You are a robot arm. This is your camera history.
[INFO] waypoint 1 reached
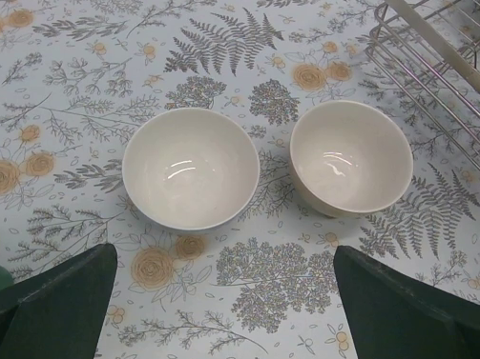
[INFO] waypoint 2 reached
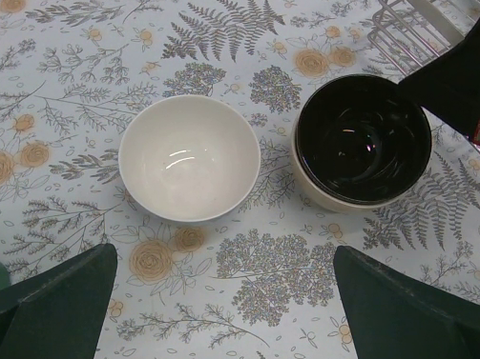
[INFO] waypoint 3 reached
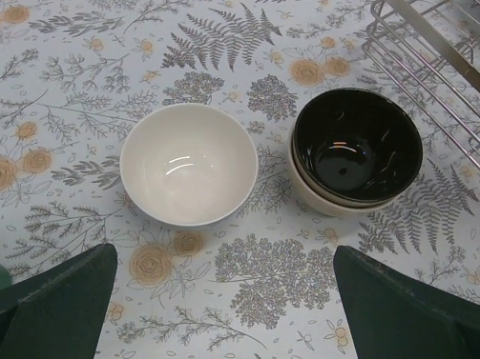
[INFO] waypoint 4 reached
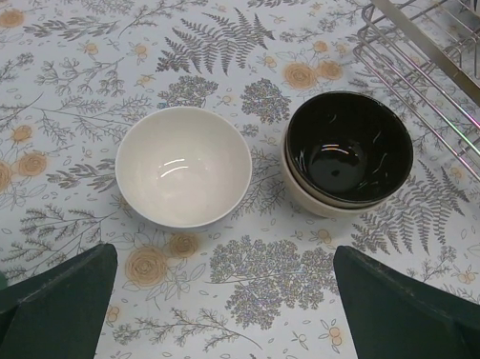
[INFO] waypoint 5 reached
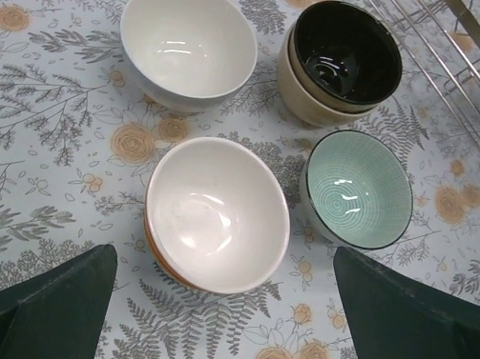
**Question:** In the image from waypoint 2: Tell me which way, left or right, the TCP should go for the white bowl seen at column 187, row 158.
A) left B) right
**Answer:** A

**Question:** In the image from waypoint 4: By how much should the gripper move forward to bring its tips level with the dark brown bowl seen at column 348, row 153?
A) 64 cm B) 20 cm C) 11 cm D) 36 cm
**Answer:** B

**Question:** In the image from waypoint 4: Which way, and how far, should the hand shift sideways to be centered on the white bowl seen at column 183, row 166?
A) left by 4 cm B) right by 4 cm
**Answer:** A

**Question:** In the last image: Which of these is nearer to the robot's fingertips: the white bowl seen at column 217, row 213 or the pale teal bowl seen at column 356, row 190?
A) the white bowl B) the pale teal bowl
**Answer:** A

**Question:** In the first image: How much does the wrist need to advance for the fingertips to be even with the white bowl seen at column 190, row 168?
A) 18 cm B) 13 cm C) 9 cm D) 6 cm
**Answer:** A

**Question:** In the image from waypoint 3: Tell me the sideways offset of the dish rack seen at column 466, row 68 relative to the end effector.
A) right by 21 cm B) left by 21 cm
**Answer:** A

